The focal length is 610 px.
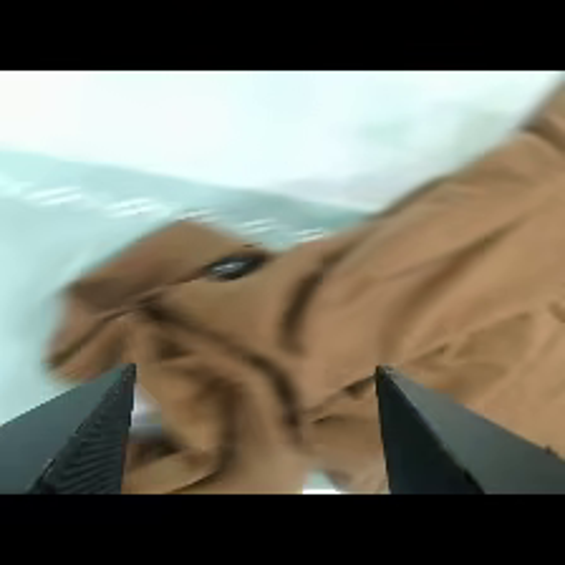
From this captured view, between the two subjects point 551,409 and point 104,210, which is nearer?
point 104,210

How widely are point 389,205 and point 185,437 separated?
0.610 feet

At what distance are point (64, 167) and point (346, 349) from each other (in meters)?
0.199

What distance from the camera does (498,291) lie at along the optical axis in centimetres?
43.6

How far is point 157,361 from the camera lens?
12.64 inches

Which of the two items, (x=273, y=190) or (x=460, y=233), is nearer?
(x=273, y=190)

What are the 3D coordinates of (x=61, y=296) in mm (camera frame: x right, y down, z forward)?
(-97, 2, 292)

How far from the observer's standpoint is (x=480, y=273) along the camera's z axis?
1.394ft

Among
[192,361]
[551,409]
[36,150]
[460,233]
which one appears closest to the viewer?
[36,150]

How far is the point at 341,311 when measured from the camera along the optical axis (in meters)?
0.371

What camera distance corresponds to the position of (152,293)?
31.3 cm

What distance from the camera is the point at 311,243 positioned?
354mm

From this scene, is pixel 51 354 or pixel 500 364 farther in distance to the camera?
pixel 500 364

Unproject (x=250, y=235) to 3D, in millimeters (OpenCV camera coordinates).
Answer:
(-7, -31, 335)

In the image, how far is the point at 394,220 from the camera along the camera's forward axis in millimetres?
379

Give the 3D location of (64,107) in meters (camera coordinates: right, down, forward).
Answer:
(-0.091, -0.085, 0.278)

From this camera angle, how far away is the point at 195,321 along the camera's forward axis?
32.8 centimetres

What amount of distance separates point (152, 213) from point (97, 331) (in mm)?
66

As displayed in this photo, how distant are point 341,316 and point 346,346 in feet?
0.069

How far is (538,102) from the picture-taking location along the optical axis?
0.421 m

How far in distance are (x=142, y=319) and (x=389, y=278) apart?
15.9 cm

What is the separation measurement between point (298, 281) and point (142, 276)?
0.094 meters

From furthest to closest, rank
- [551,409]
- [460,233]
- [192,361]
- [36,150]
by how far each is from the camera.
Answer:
[551,409] → [460,233] → [192,361] → [36,150]
